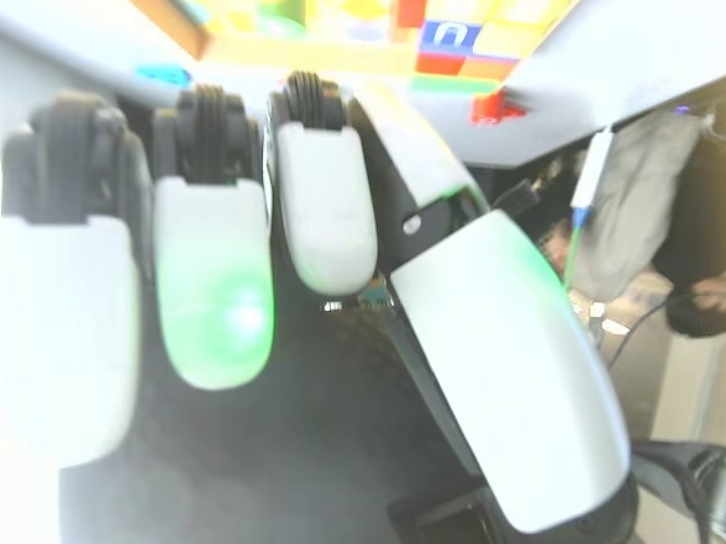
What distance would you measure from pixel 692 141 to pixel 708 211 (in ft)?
0.83

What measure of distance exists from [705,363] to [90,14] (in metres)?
3.10

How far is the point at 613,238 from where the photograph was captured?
1281 mm

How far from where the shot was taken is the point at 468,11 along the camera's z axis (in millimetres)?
190

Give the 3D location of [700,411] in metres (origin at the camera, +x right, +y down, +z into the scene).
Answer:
(2.067, 0.846, 2.196)

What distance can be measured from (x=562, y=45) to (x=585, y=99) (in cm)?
13.4

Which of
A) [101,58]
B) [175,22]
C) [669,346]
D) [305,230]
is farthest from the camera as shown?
[669,346]

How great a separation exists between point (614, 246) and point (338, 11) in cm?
134.7

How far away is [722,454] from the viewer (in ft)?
1.29

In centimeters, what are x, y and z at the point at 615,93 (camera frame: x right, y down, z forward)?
(24.4, -17.4, 37.2)

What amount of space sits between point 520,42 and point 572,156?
1323 millimetres

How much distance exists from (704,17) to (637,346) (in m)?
2.81

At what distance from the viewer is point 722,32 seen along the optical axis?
24.1 centimetres

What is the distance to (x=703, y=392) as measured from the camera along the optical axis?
220.8 centimetres

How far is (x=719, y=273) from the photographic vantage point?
1253mm

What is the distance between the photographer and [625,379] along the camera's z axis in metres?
2.49

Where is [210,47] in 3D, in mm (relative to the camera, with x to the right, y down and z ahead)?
(-113, -167, 298)

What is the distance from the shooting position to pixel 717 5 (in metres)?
0.21

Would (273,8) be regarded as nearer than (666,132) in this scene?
Yes

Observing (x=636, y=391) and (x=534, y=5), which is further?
(x=636, y=391)

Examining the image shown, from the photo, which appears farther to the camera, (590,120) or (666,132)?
(666,132)

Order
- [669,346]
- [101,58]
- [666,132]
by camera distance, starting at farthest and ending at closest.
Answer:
1. [669,346]
2. [666,132]
3. [101,58]

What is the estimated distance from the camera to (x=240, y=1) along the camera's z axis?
25.4 centimetres
